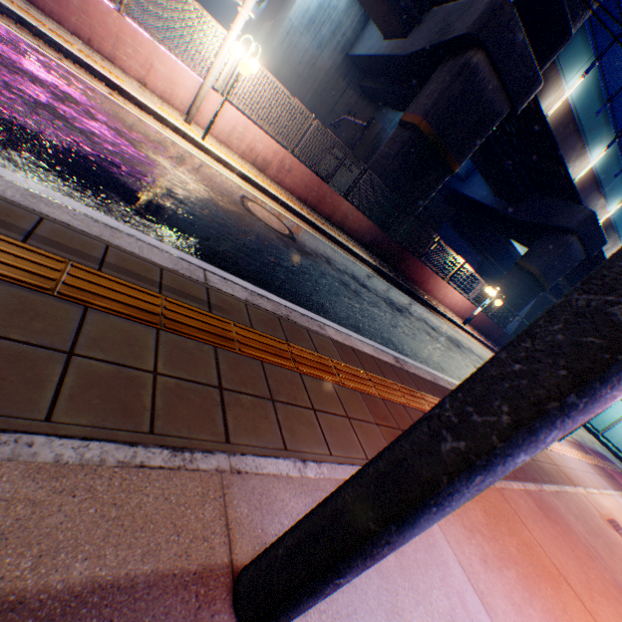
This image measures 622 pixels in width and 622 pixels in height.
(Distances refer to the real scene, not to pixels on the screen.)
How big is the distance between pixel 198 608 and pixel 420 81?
736 inches

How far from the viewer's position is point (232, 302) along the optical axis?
2543 mm

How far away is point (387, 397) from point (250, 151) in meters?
9.10

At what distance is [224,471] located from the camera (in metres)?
1.36

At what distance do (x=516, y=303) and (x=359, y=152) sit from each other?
49.6 feet

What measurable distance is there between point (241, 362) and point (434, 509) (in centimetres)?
148

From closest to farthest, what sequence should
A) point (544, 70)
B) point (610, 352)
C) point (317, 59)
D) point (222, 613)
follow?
1. point (610, 352)
2. point (222, 613)
3. point (544, 70)
4. point (317, 59)

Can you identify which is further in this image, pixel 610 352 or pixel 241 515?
pixel 241 515

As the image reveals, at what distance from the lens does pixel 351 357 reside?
3268 mm

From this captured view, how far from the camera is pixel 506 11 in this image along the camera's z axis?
11.0 meters

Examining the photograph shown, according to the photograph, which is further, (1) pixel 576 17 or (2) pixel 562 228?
(2) pixel 562 228

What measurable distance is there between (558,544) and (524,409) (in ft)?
12.0

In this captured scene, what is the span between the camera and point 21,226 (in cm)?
169

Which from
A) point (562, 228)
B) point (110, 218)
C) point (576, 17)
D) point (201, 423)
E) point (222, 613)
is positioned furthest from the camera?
point (562, 228)

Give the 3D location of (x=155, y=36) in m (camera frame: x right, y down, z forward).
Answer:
(-3.69, -6.48, 7.57)

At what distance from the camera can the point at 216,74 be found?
25.7ft

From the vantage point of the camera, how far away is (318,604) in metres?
1.19

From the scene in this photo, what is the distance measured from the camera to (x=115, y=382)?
1348 millimetres

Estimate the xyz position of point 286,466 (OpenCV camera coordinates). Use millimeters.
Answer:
(-124, 786, 1597)

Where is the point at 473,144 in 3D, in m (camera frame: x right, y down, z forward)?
(6.96, -7.12, 13.71)

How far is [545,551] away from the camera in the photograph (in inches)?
107

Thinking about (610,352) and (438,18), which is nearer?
(610,352)

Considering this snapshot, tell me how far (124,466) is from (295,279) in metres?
3.84
